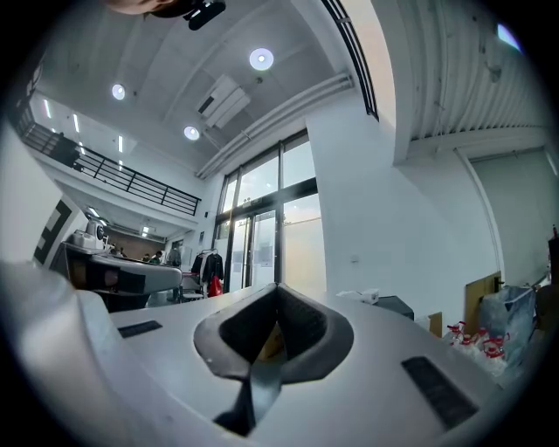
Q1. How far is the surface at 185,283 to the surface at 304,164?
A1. about 369 centimeters

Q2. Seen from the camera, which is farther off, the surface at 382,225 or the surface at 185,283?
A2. the surface at 185,283

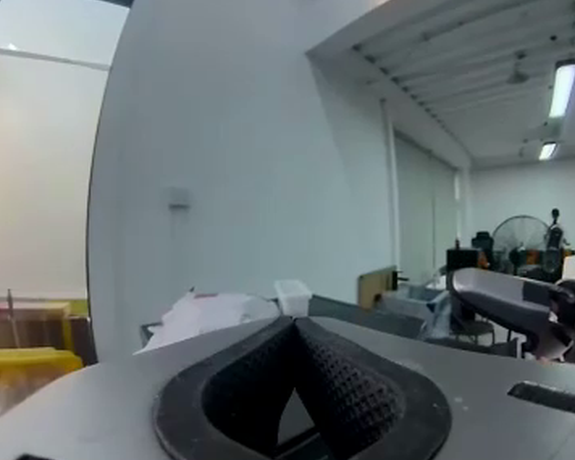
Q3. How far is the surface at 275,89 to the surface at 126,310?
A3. about 139 centimeters

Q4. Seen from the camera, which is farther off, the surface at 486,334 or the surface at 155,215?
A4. the surface at 486,334

